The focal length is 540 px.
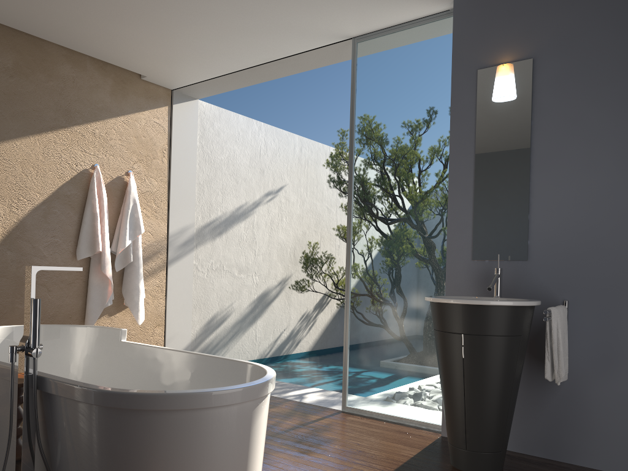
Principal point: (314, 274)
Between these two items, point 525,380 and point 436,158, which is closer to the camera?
point 525,380

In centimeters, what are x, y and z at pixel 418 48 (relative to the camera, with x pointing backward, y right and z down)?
(-402, 77, -168)

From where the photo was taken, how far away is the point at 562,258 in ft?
10.8

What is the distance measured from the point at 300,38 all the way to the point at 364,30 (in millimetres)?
537

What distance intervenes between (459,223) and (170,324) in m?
3.40

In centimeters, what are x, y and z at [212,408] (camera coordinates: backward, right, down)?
(-204, -38, 50)

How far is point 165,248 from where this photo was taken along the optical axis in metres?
5.72

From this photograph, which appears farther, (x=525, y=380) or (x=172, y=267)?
(x=172, y=267)

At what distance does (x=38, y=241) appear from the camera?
4659mm

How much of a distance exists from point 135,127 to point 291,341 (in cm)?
343

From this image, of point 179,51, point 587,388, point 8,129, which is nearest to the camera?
point 587,388

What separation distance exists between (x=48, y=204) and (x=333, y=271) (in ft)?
12.3

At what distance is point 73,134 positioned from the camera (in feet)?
16.0

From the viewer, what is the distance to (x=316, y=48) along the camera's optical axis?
15.1 ft

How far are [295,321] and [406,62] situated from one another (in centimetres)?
418

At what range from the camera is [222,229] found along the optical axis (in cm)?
635

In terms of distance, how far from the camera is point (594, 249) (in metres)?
3.18

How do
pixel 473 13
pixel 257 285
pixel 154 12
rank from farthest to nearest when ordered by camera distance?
pixel 257 285
pixel 154 12
pixel 473 13

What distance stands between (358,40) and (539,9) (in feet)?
4.67

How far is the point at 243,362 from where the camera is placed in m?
2.70

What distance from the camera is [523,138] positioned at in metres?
3.42

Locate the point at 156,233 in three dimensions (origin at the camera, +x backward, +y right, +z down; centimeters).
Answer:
(-562, -164, -43)

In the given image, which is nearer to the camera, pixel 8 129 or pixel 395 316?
pixel 395 316
